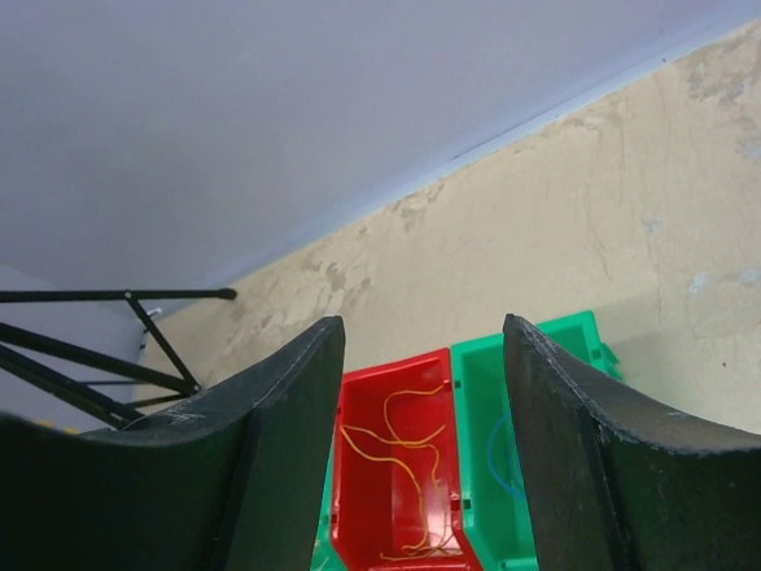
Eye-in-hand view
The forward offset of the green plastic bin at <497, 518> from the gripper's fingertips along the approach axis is 18 mm.
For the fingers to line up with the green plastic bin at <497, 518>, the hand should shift 56 mm to the right.
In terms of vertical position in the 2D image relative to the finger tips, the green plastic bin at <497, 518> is further down.
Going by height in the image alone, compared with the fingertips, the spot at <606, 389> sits lower.
